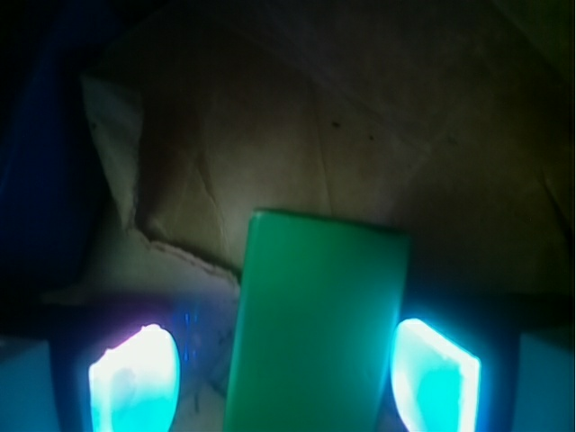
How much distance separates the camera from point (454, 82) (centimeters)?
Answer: 7.4 centimeters
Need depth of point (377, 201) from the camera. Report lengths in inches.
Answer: 2.9 inches
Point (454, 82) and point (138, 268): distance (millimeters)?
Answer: 96 millimeters
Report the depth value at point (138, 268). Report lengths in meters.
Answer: 0.076 meters
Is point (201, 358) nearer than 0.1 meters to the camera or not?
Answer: yes
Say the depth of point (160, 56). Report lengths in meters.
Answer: 0.076 meters
